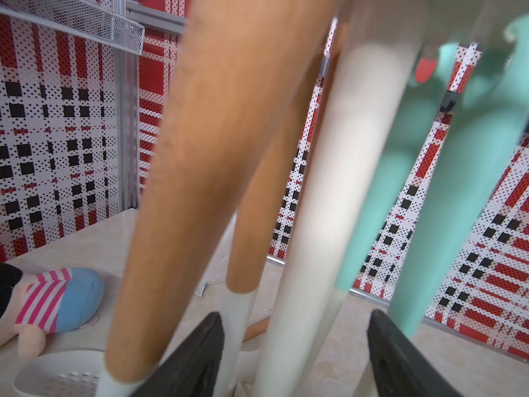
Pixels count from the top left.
In the photo, the plush toy is found to the left of the gripper.
